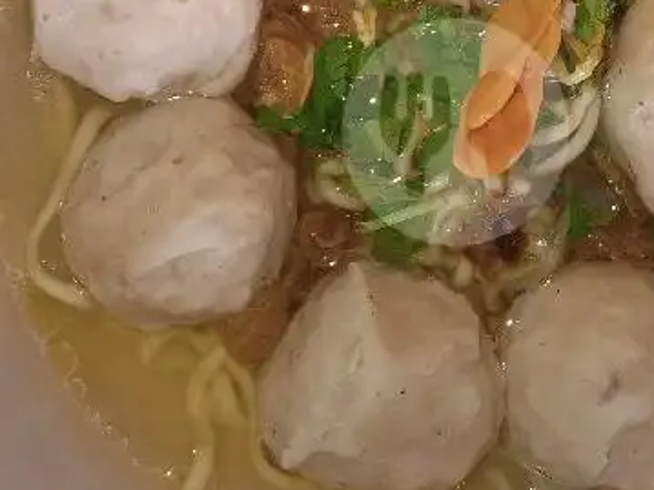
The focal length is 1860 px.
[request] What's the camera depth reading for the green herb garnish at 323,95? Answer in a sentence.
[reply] As far as I can tell, the green herb garnish at 323,95 is 12.3 inches from the camera.
